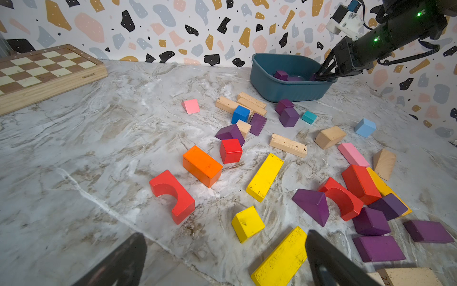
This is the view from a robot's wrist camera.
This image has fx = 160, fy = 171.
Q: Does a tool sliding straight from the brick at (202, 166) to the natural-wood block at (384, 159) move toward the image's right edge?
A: yes
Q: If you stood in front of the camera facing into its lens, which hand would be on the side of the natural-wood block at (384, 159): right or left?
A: left
